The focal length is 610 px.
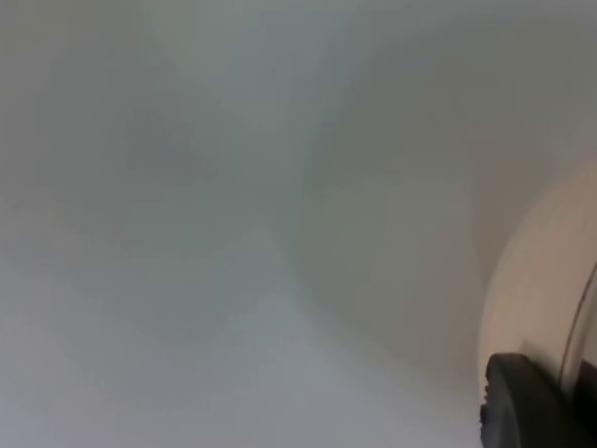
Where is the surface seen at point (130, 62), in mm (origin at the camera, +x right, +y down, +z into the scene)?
(-48, -46, 176)

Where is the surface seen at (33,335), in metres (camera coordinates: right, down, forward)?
(-0.079, 0.033, 0.183)

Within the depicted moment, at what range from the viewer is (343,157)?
0.190 meters

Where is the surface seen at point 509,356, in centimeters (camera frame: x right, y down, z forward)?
(3.9, 2.5, 11.5)

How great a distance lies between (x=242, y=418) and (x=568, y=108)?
146mm

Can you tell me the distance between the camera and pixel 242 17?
180 mm

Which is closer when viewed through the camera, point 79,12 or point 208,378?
point 79,12

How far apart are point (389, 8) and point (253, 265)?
8.8 cm

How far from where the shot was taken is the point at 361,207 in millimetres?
195

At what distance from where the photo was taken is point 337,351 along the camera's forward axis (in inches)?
7.94

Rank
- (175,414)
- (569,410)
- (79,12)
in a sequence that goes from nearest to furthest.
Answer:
(569,410) → (79,12) → (175,414)

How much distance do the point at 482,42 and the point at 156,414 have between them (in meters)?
0.154

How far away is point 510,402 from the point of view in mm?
101

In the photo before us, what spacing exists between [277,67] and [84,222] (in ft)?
0.240

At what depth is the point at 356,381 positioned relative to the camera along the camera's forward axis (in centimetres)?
20.4

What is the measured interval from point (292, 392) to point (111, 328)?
61mm

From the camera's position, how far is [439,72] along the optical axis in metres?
0.191

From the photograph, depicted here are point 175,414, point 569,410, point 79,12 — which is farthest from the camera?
point 175,414

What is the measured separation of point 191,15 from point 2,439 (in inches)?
5.44

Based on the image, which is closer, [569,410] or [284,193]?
[569,410]

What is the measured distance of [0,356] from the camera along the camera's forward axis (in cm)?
18.2

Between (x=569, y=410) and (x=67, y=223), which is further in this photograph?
(x=67, y=223)

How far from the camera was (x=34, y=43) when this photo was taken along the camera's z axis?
171mm
